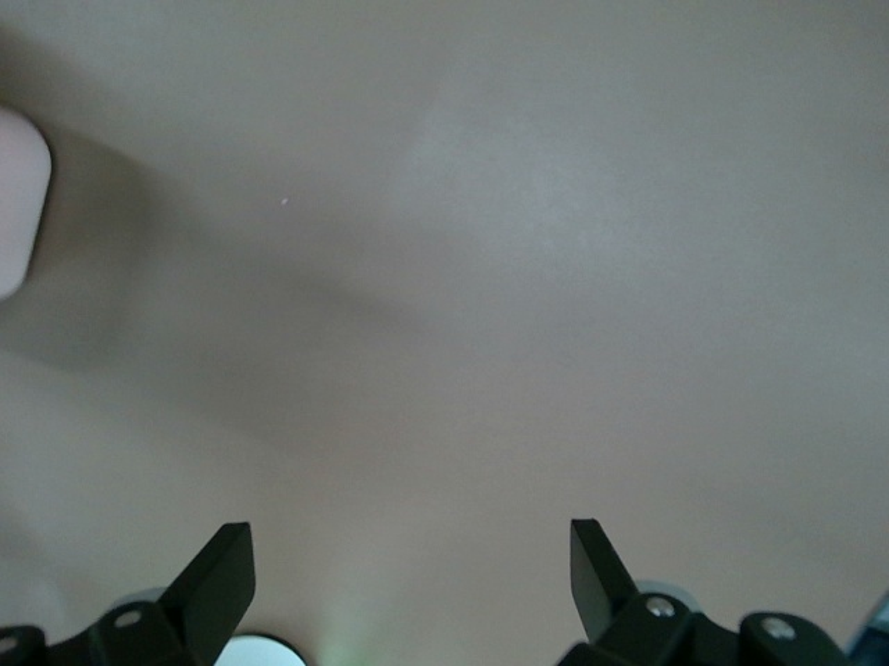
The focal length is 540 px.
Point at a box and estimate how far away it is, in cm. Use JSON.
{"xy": [18, 193], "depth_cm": 48.9}
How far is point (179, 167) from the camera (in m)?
0.536
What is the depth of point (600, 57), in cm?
50.9
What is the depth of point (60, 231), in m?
0.552
